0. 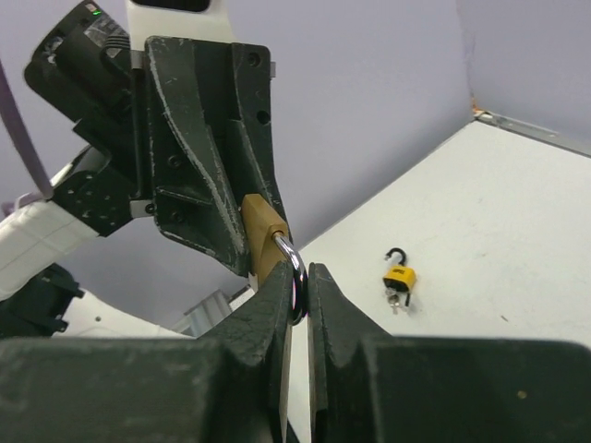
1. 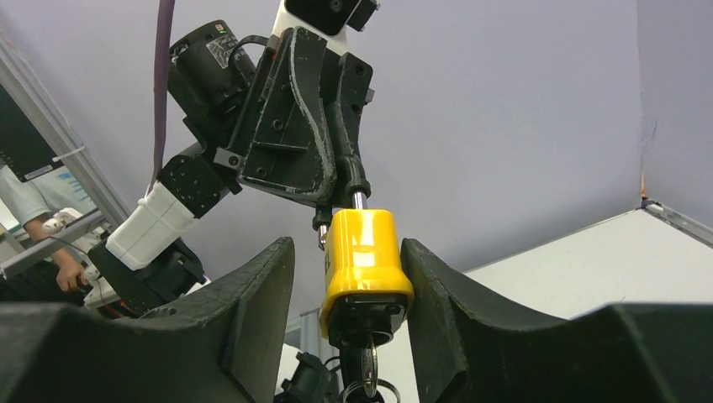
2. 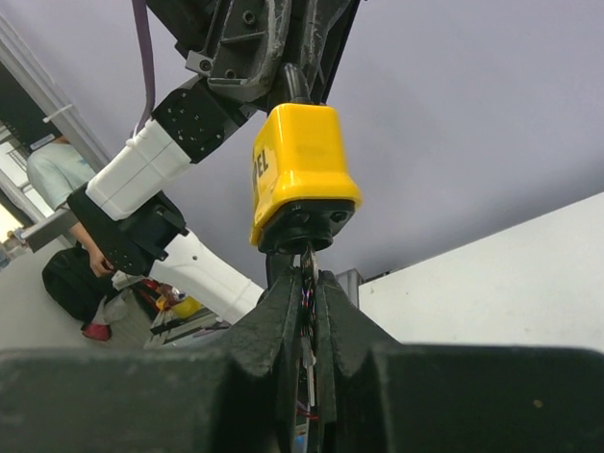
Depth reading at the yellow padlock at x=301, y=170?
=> 12.7 cm.
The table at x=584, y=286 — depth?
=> 55.3 cm.
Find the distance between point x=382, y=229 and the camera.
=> 80.3 cm.
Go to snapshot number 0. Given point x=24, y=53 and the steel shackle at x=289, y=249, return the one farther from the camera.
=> Point x=24, y=53.
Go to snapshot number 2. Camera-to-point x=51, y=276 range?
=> 250.2 cm.
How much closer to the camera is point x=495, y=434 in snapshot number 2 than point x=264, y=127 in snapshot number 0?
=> 17.9 cm.
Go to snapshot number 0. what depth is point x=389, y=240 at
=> 77.9 cm.
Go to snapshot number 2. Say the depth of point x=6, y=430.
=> 3.1 cm.
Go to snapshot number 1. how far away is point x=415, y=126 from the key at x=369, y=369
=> 62.6 cm.
